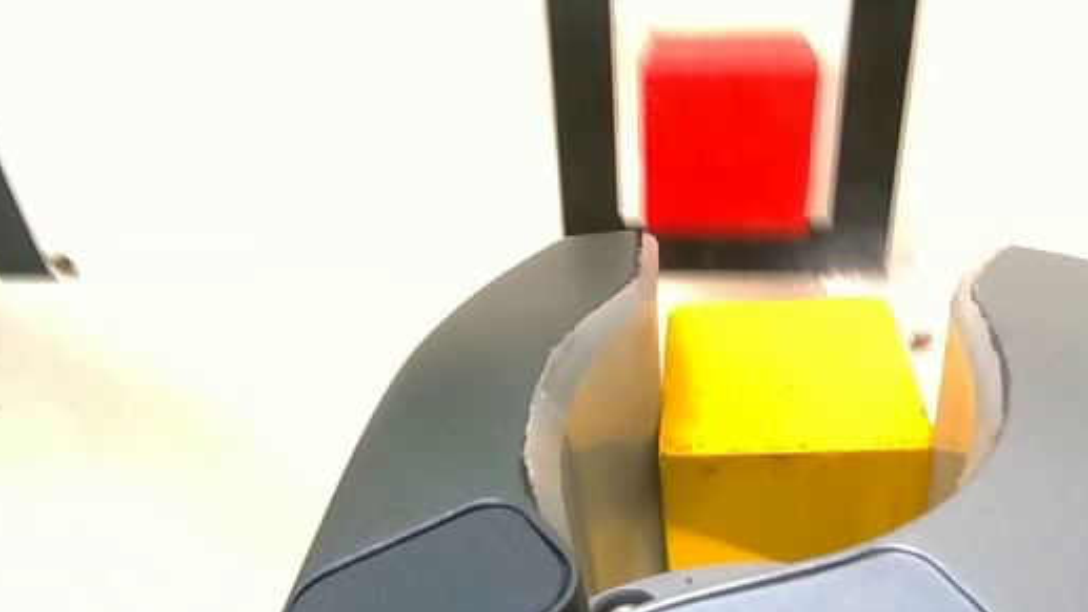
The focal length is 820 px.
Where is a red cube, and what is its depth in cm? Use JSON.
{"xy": [731, 97], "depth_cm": 19.3}
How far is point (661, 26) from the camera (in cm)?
20.9
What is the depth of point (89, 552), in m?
0.32
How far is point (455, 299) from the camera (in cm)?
25.5
